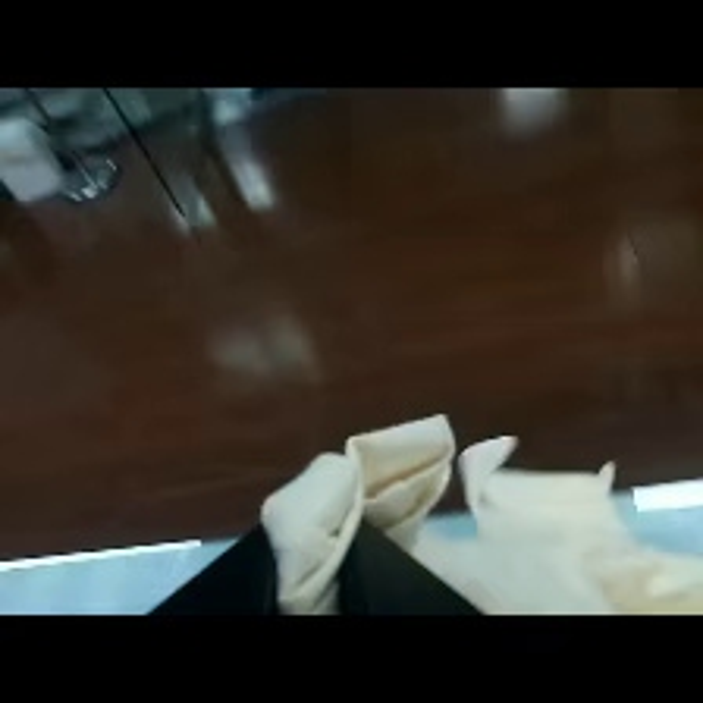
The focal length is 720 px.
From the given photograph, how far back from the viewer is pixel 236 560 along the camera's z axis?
16.0cm

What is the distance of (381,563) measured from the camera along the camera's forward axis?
0.522ft
